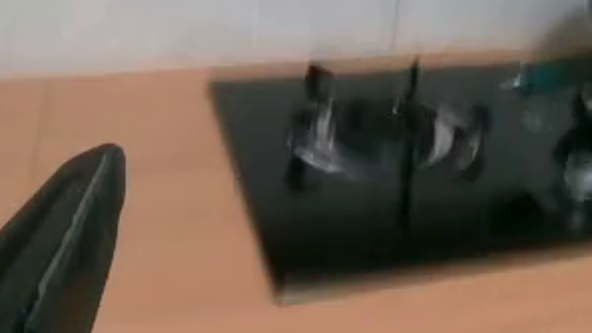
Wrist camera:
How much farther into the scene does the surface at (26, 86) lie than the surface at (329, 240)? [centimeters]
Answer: 20.3 cm
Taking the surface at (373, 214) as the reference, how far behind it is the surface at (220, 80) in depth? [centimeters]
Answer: 19.6 cm
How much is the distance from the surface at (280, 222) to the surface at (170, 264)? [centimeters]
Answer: 9.2 cm
